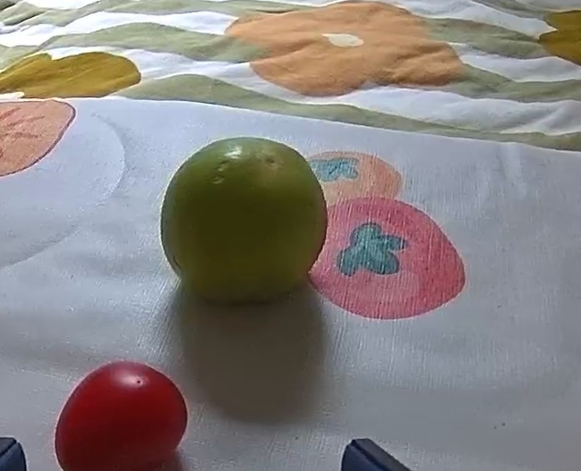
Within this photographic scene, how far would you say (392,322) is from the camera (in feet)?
0.689

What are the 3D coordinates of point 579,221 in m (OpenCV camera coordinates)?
(0.118, -0.008, 0.254)

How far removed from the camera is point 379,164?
0.278m

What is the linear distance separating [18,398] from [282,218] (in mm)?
95

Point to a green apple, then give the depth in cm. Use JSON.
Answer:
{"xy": [243, 220], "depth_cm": 19.4}

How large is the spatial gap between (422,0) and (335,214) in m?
0.757

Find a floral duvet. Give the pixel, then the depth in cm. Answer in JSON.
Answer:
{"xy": [259, 10], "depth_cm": 87.3}

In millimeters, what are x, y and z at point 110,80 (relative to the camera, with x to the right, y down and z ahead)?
(-194, -174, 706)

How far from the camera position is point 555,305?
21.7 cm

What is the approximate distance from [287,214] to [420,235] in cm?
6.9

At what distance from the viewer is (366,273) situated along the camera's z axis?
0.226m

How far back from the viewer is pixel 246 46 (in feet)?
2.549

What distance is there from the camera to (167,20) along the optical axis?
0.837 m

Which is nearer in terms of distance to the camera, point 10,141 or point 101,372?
point 101,372

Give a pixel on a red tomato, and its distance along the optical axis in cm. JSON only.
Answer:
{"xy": [120, 426], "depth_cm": 15.4}

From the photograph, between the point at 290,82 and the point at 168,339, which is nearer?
the point at 168,339

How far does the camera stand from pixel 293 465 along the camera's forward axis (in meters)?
0.169

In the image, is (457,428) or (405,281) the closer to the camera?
(457,428)

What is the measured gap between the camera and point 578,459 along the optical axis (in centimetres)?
17.1

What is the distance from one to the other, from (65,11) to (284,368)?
89.1 cm
